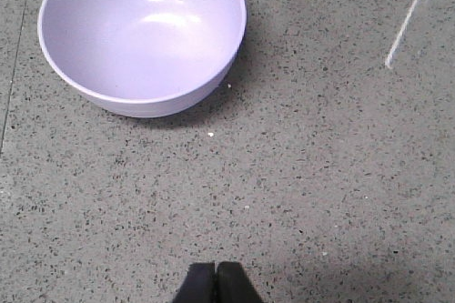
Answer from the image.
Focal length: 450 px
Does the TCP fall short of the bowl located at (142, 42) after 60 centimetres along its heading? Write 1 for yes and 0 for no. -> 0
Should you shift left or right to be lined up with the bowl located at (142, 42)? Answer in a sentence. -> From the hand's current position, the bowl located at (142, 42) is to the left.
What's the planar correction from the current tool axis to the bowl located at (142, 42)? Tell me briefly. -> You'd move 5.4 centimetres to the left and 4.7 centimetres up.
